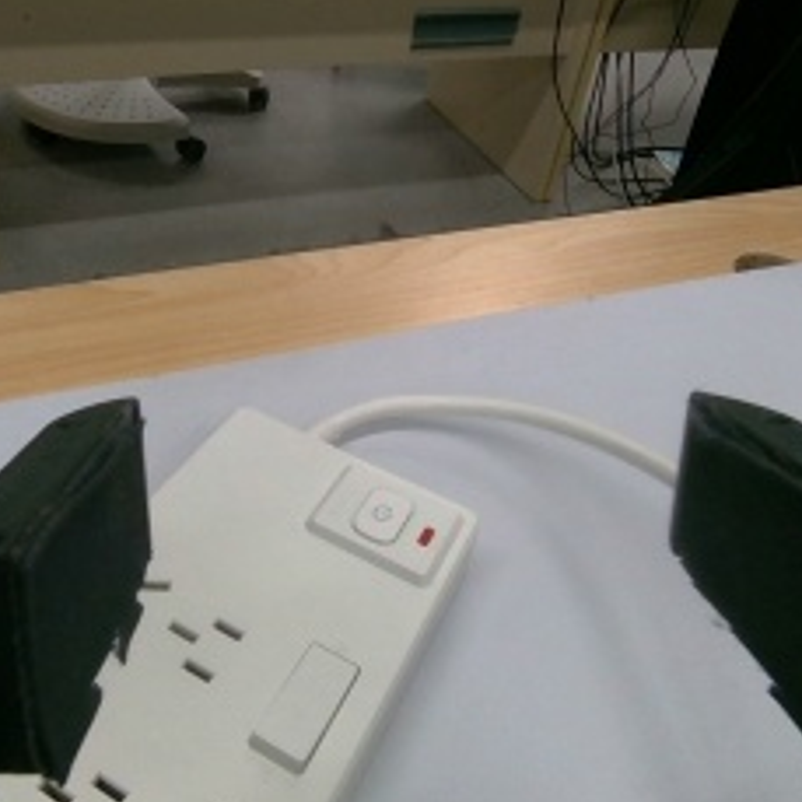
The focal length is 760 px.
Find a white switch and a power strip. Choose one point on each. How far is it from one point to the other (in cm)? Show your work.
White switch: pixel (295, 723), depth: about 17.4 cm
Power strip: pixel (309, 548), depth: about 21.1 cm
Offset in the image plane: about 3.3 cm
Depth offset = 21.1 - 17.4 = 3.7 cm
Distance = sqrt(offset in the image plane^2 + depth offset^2) = sqrt(3.3^2 + 3.7^2) = 5.0 cm
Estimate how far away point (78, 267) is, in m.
1.391
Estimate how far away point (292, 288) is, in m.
0.376
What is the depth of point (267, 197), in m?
1.626
